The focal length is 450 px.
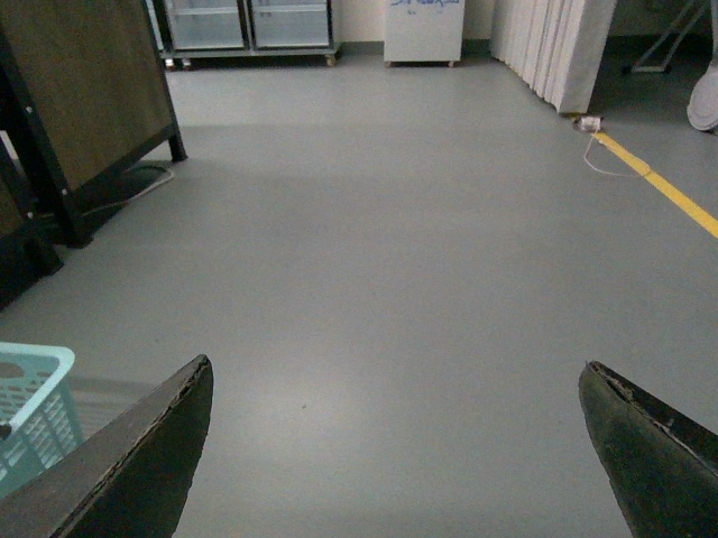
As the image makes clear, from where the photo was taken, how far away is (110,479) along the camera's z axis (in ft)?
0.213

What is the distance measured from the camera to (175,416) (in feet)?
0.264

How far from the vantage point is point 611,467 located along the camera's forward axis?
0.088 metres

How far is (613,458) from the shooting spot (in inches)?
3.44

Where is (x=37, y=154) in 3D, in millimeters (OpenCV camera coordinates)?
(-793, -297, 1090)

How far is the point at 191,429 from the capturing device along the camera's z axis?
8.7 centimetres

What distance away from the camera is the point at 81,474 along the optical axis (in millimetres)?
64

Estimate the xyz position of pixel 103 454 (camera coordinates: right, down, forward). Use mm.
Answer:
(-39, 28, 68)

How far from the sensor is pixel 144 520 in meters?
0.074

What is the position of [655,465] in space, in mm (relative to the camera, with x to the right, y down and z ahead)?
(51, 33, 77)

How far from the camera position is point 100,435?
2.85 inches

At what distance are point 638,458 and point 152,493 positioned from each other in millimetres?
86

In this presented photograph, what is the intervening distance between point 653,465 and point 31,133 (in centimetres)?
135.0

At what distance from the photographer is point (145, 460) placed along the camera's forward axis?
73 mm
